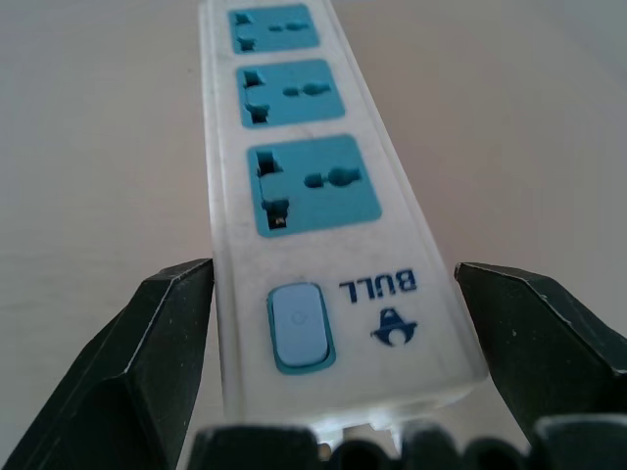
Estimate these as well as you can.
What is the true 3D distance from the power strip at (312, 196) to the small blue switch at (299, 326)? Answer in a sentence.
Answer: Measured point to point, the power strip at (312, 196) and the small blue switch at (299, 326) are 36 mm apart.
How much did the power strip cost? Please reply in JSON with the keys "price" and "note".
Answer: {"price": null, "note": "The photo doesn't show what it cost, so I can't tell."}
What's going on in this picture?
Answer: A white power strip with blue sockets and a switch is seen between the dark jaws of a gripper, against a plain pale surface.
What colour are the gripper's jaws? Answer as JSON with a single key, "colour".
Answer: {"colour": "black"}
